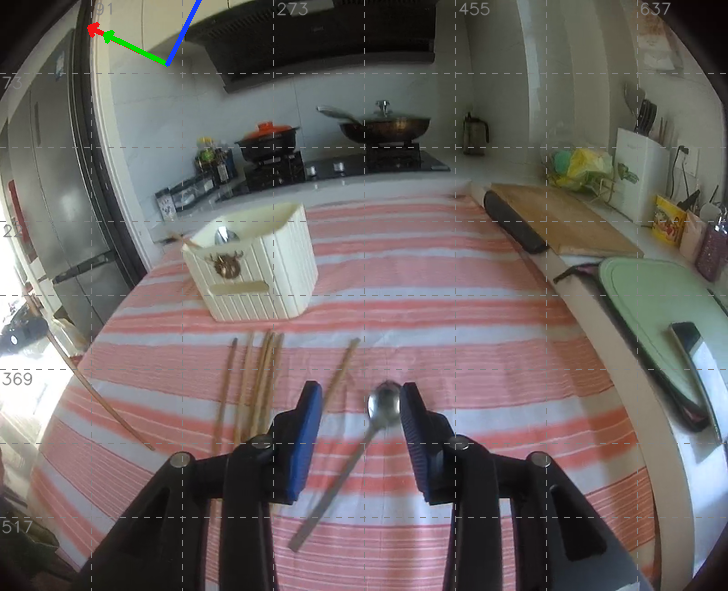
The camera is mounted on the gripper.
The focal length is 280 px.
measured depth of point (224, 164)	1027 mm
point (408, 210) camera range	628 mm
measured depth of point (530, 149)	629 mm
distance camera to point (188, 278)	514 mm
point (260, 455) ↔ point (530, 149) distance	961 mm
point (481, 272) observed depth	405 mm
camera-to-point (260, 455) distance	69 mm
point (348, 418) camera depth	254 mm
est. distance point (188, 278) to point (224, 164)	830 mm
